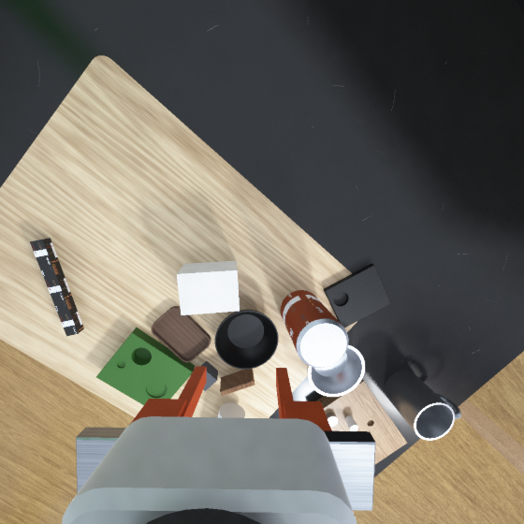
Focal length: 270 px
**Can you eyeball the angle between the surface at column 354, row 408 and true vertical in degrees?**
90 degrees

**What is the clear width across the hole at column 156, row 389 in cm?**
3 centimeters

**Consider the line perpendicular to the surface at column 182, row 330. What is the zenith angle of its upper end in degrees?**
0 degrees

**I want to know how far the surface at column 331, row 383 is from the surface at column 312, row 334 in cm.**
19 centimeters

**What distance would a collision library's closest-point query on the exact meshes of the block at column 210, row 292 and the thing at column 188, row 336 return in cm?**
2 centimeters

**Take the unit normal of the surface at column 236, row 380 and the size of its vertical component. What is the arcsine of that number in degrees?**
0 degrees

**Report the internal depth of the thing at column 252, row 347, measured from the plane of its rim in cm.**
3 centimeters

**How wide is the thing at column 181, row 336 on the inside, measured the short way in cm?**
5 centimeters

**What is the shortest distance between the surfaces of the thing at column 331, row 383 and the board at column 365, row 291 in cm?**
2 centimeters

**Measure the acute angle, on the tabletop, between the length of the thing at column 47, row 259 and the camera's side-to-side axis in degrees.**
79 degrees

